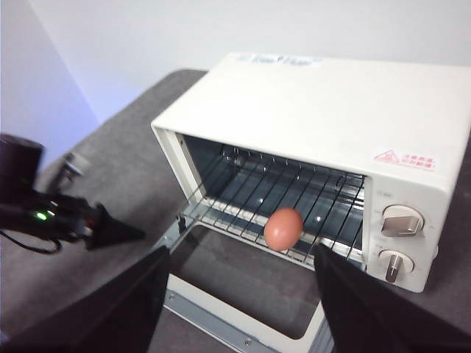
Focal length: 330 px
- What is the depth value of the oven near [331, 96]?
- 40.5 cm
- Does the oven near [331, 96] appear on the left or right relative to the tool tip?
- Right
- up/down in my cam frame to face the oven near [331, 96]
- Up
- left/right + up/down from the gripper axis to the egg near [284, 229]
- 5.4 cm to the right / 14.3 cm down
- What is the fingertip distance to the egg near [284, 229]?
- 30.4 cm
